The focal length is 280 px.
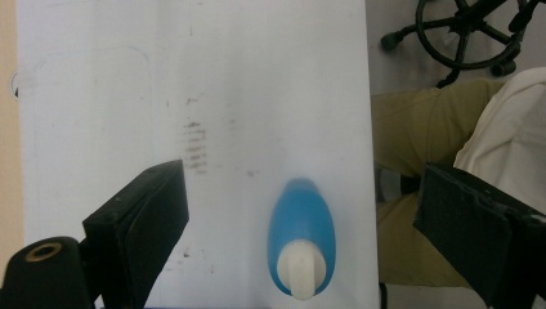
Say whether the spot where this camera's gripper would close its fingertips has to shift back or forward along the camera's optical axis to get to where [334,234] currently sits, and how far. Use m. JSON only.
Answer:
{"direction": "forward", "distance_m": 0.108}

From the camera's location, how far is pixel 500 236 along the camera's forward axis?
6.4cm

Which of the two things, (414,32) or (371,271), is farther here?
(414,32)

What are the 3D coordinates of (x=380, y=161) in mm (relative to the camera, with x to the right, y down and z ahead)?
(206, 13, 539)

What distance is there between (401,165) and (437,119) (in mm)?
107

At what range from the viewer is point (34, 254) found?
0.197 ft

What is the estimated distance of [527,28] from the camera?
958 millimetres

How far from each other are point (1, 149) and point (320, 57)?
0.50m

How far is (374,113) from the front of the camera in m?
0.51

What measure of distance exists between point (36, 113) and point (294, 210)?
42.0 cm

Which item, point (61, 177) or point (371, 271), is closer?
point (371, 271)

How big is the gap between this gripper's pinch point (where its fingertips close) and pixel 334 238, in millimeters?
125

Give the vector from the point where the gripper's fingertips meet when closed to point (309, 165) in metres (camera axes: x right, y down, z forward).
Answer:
(0.038, 0.007, 0.259)

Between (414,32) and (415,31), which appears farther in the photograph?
(414,32)

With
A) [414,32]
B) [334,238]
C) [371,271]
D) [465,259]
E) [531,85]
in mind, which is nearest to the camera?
[465,259]

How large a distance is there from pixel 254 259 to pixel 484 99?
1.455ft

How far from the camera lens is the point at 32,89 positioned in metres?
0.41

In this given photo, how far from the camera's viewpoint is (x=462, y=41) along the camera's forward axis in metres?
0.87

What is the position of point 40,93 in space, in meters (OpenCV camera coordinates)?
(-0.341, -0.090, 0.406)

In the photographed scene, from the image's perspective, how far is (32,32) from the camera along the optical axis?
1.338ft

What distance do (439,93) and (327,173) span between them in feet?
0.90

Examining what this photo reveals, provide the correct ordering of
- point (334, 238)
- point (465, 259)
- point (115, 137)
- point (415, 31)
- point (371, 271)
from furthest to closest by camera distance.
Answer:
point (415, 31), point (115, 137), point (371, 271), point (334, 238), point (465, 259)

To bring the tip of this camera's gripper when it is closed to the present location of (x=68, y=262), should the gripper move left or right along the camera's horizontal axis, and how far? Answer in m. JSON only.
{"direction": "left", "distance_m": 0.052}

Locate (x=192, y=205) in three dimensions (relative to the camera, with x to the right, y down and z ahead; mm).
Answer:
(-112, 70, 385)

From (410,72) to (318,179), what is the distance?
31.50 inches

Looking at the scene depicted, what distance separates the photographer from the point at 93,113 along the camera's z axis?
39.9cm

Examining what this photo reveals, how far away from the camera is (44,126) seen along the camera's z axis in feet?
1.33
